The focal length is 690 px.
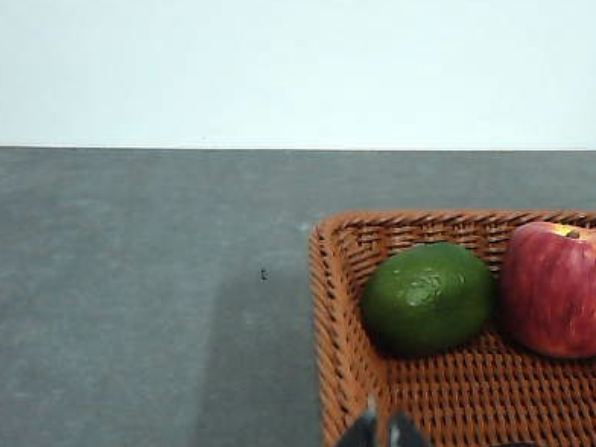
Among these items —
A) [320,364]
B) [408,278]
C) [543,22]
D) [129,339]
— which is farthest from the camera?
[543,22]

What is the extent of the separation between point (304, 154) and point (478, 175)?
0.604ft

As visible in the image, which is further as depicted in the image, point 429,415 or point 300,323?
point 300,323

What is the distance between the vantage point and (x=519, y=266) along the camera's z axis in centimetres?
34.7

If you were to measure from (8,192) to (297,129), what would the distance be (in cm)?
27.5

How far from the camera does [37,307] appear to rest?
447 mm

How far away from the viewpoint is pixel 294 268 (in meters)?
0.492

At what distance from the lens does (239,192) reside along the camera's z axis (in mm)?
631

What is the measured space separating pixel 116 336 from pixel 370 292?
0.157 metres

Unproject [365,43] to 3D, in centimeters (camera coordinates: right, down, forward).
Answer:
(6.8, -17.9, 70.0)

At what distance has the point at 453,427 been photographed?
0.312 metres

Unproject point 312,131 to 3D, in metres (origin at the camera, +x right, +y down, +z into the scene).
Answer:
(0.016, -0.096, 0.737)

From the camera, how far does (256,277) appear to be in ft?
1.576

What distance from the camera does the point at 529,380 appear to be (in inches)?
13.58

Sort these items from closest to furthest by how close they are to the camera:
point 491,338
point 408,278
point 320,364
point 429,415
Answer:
point 320,364, point 429,415, point 408,278, point 491,338

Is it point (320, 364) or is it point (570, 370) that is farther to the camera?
point (570, 370)

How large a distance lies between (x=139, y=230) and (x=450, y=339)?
29.1cm

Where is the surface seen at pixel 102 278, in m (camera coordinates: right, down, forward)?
(-0.129, 0.038, 0.481)

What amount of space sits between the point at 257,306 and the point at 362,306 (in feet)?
0.352

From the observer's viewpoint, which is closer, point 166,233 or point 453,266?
point 453,266

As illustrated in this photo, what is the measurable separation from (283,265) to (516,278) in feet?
0.637

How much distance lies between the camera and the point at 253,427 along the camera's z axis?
33.5 centimetres

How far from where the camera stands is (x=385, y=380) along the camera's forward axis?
345 millimetres
